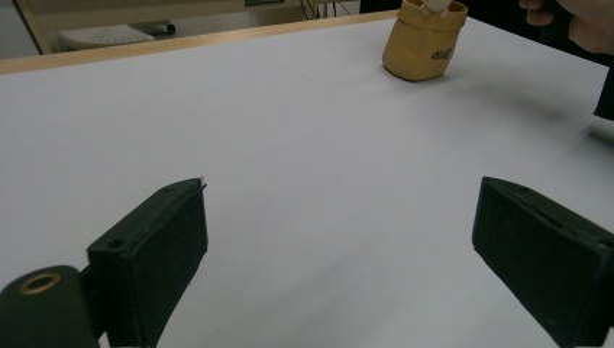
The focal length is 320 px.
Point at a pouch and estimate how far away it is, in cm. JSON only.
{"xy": [419, 51], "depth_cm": 34.9}
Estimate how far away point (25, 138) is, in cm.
24.5
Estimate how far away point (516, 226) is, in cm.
8.1
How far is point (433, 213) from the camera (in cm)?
22.1
